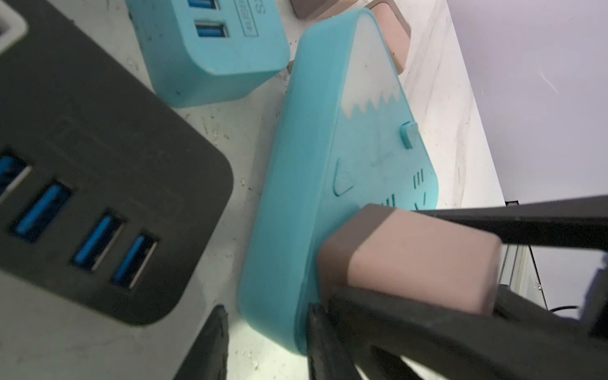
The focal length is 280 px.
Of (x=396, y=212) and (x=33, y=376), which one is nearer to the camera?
(x=33, y=376)

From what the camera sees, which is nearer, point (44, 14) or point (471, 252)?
point (44, 14)

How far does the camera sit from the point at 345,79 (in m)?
0.110

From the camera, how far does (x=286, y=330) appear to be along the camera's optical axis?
0.099 m

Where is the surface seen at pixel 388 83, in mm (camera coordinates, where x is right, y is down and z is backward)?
(41, -50, -139)

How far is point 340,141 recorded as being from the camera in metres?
0.109

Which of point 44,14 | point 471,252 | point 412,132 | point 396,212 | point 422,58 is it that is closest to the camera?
point 44,14

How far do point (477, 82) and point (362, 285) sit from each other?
53.7 cm

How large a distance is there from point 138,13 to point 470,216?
0.448ft

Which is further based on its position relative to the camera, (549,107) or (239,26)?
(549,107)

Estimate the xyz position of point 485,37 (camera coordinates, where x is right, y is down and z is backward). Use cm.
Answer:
(29.0, -23.3, -46.9)

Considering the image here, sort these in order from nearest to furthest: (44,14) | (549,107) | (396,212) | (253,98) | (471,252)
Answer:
(44,14) → (471,252) → (396,212) → (253,98) → (549,107)

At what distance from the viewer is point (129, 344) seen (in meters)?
0.088

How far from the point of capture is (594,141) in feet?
1.549

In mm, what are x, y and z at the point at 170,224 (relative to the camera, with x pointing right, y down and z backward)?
(-36, 8, -71)

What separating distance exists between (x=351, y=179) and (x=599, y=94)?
1.752 feet

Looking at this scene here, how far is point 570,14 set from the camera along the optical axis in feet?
1.373

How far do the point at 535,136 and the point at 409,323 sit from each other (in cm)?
56.8

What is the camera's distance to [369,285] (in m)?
0.086

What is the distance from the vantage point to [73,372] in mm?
77

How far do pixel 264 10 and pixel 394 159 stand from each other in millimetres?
90

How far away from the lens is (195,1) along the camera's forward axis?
0.085 m

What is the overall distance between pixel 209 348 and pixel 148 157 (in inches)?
1.94
